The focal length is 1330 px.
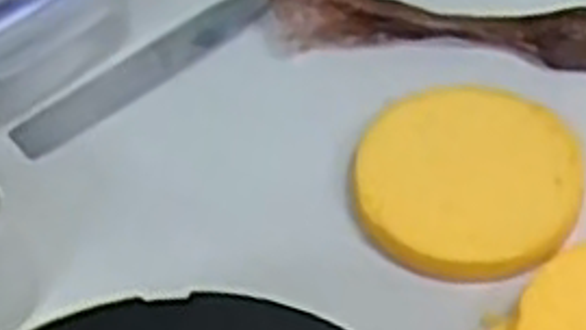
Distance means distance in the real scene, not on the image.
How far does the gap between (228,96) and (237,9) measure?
0.198ft

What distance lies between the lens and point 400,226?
80.0 cm

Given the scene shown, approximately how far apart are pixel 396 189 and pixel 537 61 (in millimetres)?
160

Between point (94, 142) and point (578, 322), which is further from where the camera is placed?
point (94, 142)

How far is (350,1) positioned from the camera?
2.958ft

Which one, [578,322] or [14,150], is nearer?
[578,322]

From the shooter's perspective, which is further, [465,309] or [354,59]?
[354,59]

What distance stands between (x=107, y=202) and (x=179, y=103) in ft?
0.28

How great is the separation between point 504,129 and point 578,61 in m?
0.10

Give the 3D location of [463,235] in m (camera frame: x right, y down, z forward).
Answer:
(0.102, 0.042, 0.797)

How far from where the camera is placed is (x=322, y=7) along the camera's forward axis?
2.971 ft

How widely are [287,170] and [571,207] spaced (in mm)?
203

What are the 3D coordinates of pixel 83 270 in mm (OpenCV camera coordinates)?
(-133, 67, 864)

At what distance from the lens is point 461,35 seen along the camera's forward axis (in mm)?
902

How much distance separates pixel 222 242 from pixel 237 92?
108 mm

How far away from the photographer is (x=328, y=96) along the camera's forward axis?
916mm

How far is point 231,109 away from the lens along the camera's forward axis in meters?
0.92

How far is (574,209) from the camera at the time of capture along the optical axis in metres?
0.80

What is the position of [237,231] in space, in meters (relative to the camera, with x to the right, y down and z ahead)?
(-0.036, 0.044, 0.885)

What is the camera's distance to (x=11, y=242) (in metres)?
0.78

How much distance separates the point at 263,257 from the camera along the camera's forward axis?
2.882 feet
